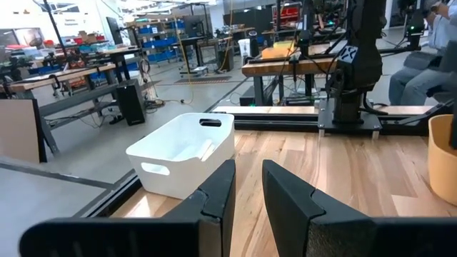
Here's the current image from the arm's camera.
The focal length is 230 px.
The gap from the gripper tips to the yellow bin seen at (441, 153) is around 13 inches.
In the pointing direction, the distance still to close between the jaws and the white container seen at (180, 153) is 15 inches.
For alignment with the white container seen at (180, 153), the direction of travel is left.
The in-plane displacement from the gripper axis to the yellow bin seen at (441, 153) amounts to 11 inches right and 3 inches down.
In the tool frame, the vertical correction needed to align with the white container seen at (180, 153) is 7 inches down.
